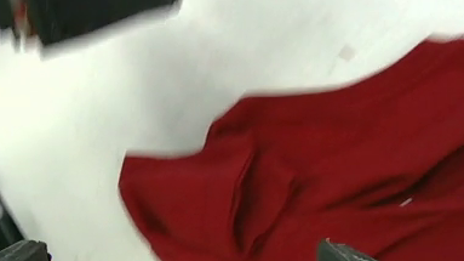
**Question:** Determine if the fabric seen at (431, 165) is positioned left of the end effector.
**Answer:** Nope

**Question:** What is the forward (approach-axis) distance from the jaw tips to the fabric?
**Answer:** Approx. 5.0 in

